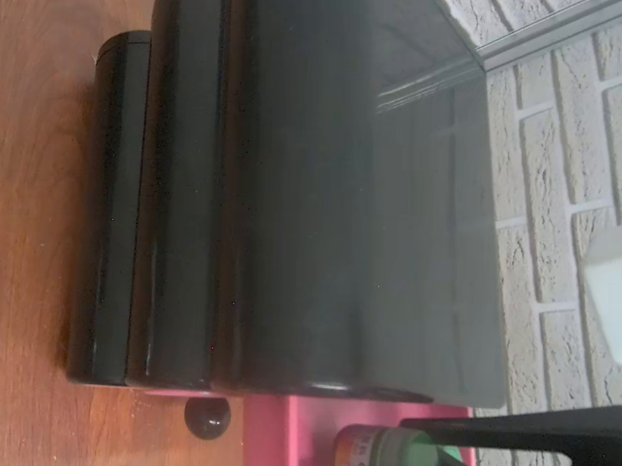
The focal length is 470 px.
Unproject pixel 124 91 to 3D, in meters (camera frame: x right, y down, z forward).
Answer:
(-0.106, -0.075, 0.256)

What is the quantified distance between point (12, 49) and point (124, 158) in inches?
3.86

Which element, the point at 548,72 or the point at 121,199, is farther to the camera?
the point at 548,72

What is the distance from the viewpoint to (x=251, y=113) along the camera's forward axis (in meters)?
0.184

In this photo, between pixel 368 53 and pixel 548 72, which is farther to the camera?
pixel 548 72

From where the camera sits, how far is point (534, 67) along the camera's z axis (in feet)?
2.627

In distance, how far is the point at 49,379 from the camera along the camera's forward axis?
9.32 inches

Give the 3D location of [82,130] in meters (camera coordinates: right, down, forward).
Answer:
(-0.148, -0.063, 0.285)

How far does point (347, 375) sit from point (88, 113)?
0.237 meters

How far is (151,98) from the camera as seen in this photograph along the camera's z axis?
0.755 ft

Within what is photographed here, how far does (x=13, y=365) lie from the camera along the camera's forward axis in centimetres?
22.1

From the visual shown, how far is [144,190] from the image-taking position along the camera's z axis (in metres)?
0.221

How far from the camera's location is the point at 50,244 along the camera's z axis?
0.252 metres

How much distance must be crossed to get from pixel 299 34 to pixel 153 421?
0.776ft

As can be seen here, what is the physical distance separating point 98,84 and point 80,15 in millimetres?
64

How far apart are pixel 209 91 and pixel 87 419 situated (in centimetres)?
19.0

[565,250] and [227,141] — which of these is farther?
[565,250]

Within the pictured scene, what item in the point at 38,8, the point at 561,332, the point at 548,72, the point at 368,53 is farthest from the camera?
the point at 548,72

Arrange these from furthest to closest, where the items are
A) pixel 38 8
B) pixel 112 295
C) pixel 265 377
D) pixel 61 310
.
pixel 38 8, pixel 61 310, pixel 112 295, pixel 265 377

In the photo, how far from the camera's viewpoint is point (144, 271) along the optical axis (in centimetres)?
20.5

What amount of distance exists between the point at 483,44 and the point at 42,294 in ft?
2.499

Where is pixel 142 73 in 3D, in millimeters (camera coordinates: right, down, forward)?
(-97, -84, 260)

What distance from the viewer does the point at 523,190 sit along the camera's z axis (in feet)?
2.529
